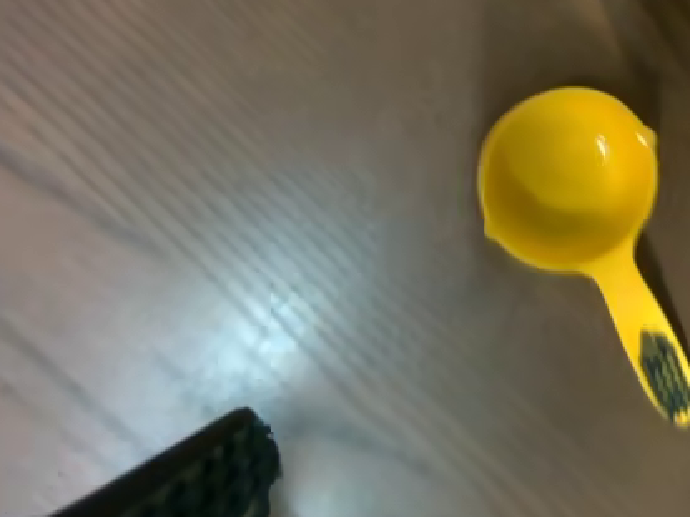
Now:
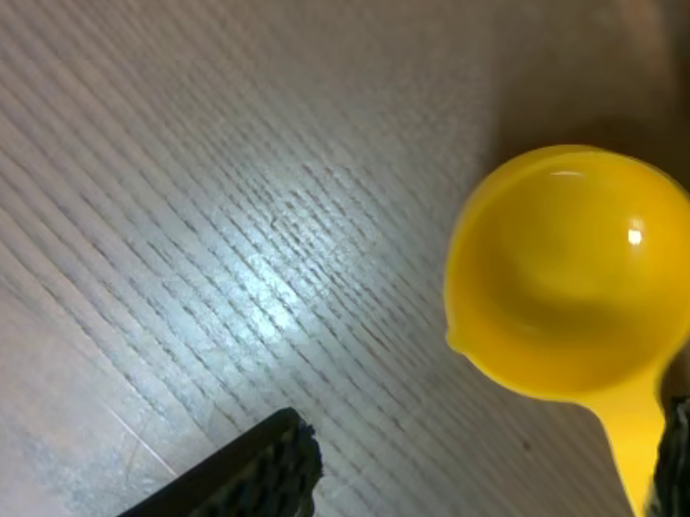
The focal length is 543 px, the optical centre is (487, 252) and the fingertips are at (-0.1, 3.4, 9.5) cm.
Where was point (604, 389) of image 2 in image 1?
[596, 258]
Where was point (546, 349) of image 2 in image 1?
[551, 239]
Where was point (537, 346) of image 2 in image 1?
[545, 237]
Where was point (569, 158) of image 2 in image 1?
[547, 95]
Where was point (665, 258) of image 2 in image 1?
[624, 160]
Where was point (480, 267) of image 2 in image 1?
[500, 184]
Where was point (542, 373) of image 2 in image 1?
[552, 253]
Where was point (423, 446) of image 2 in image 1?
[467, 337]
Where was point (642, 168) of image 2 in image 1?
[597, 92]
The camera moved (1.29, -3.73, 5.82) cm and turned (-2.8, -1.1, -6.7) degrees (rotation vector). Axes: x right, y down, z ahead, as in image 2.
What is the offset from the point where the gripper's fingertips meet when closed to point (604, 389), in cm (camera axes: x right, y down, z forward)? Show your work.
In image 1: (596, 258)
Lens distortion: small
Without the rotation = (596, 258) rotated by (2.8, 1.1, 6.7) degrees = (607, 245)
Parallax in y = 245 - 389 = -144 px
Pixels from centre = 245 - 252 = -7 px
Depth = (focal length * move down - pixels from centre * move ahead) / parallax = (543 * (-3.73) - (-7) * 5.82) / (-144) = (-2025.39 - (-40.74)) / (-144) = -1984.65 / (-144) = 13.8 cm
Right of the camera = (x - centre x) * depth / focal length = (604 - 487) * 13.8 / 543 = 3.0 cm
Down from the camera = (y - centre y) * depth / focal length = (389 - 252) * 13.8 / 543 = 3.5 cm
From the fingertips = (right, down, depth) - fingertips = (3.0, 3.5, 13.8) - (-0.1, 3.4, 9.5) = (3.1, 0.1, 4.3) cm
Would the fingertips close on that exact spot? no
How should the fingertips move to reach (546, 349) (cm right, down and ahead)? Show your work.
In image 1: (551, 239)
Lens distortion: small
Without the rotation = (551, 239) rotated by (2.8, 1.1, 6.7) degrees = (564, 221)
Parallax in y = 221 - 349 = -128 px
Pixels from centre = 221 - 252 = -31 px
Depth = (focal length * move down - pixels from centre * move ahead) / parallax = (543 * (-3.73) - (-31) * 5.82) / (-128) = (-2025.39 - (-180.42)) / (-128) = -1844.97 / (-128) = 14.4 cm
Right of the camera = (x - centre x) * depth / focal length = (546 - 487) * 14.4 / 543 = 1.6 cm
Down from the camera = (y - centre y) * depth / focal length = (349 - 252) * 14.4 / 543 = 2.6 cm
From the fingertips = (right, down, depth) - fingertips = (1.6, 2.6, 14.4) - (-0.1, 3.4, 9.5) = (1.7, -0.8, 4.9) cm
Would the fingertips close on that exact spot? no
